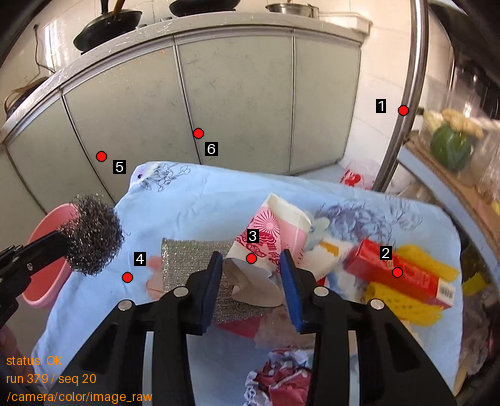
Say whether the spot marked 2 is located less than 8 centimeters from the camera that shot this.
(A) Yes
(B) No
B
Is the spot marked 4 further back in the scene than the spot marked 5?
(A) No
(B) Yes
A
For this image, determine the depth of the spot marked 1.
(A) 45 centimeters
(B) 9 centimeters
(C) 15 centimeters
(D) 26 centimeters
D
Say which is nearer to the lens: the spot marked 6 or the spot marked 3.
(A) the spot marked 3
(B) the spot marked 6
A
